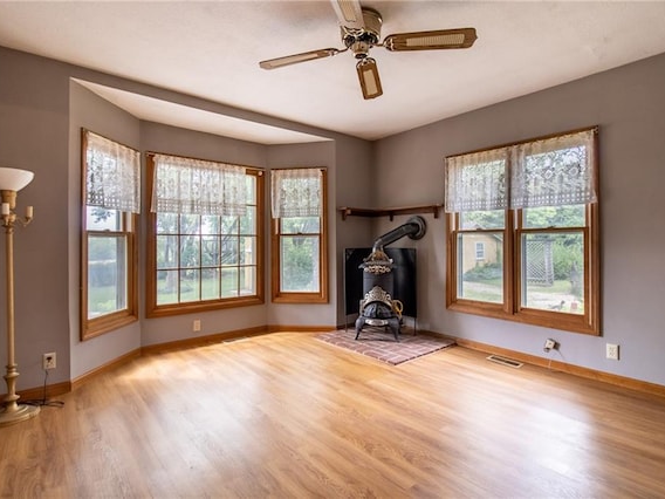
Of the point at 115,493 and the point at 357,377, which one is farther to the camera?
the point at 357,377

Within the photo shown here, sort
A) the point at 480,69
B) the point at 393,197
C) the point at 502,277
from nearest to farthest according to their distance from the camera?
the point at 480,69, the point at 502,277, the point at 393,197

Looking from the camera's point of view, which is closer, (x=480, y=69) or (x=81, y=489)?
(x=81, y=489)

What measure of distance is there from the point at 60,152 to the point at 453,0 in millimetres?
3085

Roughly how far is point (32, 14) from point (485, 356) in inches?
184

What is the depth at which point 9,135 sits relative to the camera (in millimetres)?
2593

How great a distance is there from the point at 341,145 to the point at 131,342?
3.48 metres

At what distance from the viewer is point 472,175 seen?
13.1 feet

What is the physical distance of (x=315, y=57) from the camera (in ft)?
7.42

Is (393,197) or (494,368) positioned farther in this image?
(393,197)

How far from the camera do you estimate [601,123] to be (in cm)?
312

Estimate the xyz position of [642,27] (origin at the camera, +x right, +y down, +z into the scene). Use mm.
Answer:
(2133, -1530, 2467)

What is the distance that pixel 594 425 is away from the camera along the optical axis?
2.36m

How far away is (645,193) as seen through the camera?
2.90m

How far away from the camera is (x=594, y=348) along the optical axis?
10.4 feet

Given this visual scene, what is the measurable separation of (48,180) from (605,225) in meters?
4.65

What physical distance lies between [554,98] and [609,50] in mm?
634

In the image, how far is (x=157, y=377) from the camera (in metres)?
3.17

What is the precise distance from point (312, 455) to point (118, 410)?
5.03 feet

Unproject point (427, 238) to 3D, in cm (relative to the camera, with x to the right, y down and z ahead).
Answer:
(121, -14, 450)

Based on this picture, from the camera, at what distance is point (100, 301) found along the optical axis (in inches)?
131

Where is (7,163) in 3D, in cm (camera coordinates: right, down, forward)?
(-243, -64, 259)

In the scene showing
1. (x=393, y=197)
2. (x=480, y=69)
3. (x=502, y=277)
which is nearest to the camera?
(x=480, y=69)
